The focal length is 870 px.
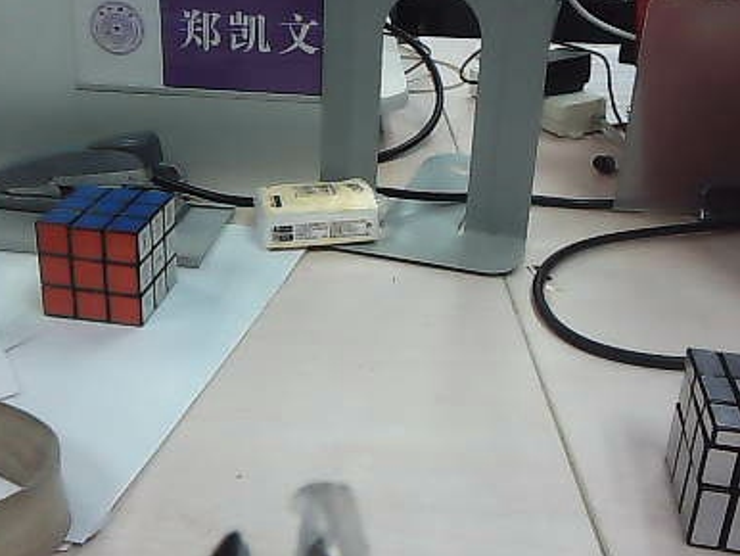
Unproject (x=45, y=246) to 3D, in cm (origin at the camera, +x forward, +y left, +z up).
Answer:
(47.0, 17.6, 1.7)

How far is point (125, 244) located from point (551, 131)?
49.0cm

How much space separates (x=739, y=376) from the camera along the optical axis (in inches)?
13.95

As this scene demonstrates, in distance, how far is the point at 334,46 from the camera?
0.581m

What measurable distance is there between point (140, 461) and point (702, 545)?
23.2cm

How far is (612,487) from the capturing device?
385 mm

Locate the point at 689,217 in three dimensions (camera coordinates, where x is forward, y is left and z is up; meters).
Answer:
(0.657, -0.239, 0.046)

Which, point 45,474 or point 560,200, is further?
point 560,200

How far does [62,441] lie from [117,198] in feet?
0.509

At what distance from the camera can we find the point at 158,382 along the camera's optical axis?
0.437 meters

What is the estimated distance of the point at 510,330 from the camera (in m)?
0.497

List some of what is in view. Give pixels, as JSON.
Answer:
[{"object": "grey bookend", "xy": [439, 56]}]

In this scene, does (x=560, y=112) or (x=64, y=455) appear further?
(x=560, y=112)

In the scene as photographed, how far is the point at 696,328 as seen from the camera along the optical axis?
0.511 m

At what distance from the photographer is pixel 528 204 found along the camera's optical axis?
1.940 ft

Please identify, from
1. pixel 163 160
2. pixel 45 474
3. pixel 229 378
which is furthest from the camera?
pixel 163 160

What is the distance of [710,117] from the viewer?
630 millimetres

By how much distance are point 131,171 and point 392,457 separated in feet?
0.967
